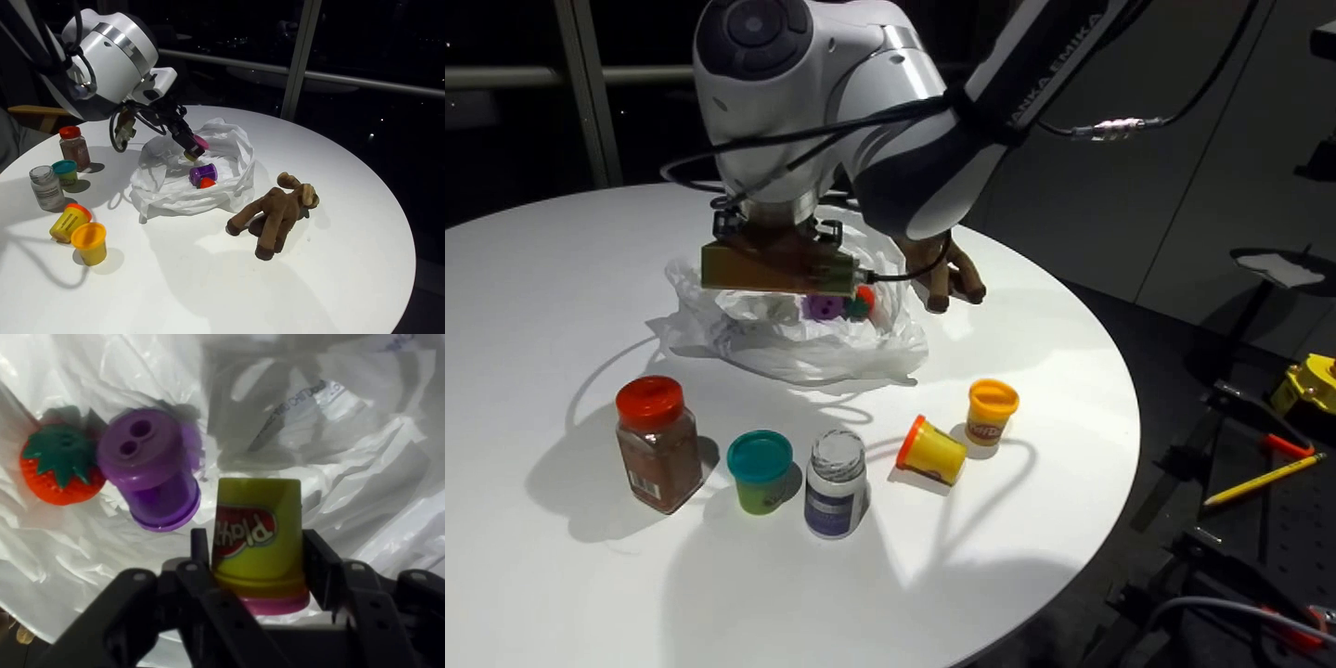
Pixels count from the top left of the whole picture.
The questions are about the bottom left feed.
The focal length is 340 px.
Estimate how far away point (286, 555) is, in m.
0.136
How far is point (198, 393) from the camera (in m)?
0.164
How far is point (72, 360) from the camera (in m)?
0.154
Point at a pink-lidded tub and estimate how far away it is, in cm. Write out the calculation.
Position in the image: (259, 545)
Edges: (252, 478), (263, 615)
Size in pixels = √((263 - 252)² + (615 - 478)²) = 137 px
True size ≈ 5.5 cm
Distance from the camera = focal length × true size / size in pixels = 340 × 5.5 / 137 = 13.6 cm
